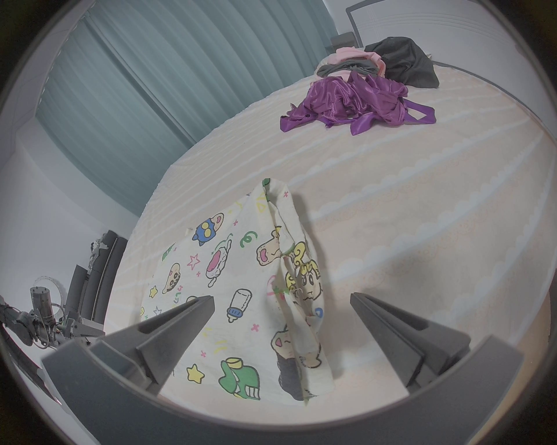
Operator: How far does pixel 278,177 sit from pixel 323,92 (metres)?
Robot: 0.224m
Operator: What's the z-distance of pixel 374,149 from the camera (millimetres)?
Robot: 188mm
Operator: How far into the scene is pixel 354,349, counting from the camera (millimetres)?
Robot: 90mm
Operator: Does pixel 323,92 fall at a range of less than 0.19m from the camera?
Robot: No
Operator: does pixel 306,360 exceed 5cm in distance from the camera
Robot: Yes
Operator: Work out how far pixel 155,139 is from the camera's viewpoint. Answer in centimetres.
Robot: 114.2cm
